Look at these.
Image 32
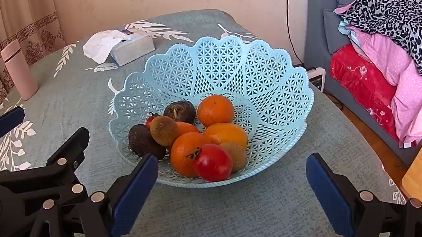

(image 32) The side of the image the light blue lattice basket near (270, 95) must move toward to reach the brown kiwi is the left.
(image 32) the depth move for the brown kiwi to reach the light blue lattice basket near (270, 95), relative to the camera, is farther
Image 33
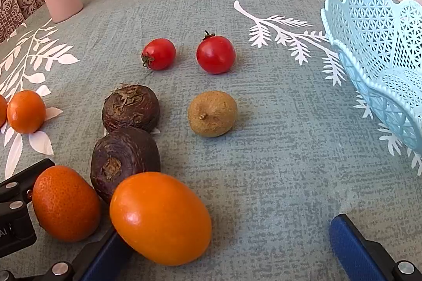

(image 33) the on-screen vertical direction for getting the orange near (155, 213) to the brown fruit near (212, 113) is up
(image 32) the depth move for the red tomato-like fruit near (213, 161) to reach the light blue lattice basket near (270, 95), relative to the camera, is farther
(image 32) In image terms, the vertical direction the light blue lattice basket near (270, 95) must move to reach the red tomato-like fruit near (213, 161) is down.
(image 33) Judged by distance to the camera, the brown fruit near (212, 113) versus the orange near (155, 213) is farther.
